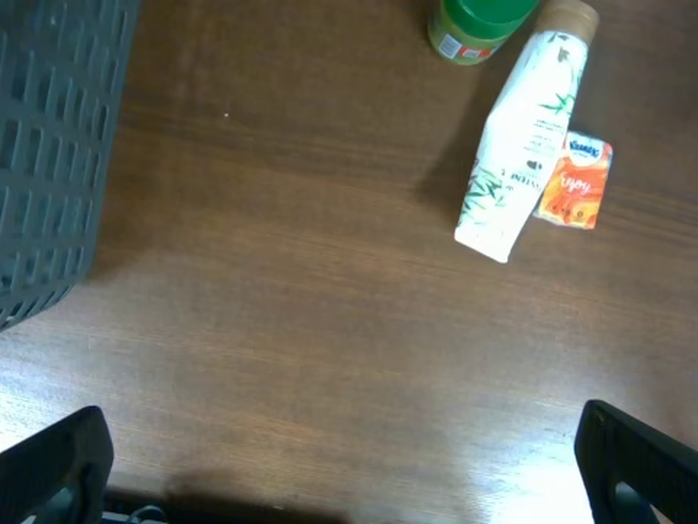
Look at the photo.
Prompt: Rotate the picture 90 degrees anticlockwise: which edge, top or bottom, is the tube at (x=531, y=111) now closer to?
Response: Top.

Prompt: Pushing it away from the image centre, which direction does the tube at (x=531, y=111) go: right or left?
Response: Right.

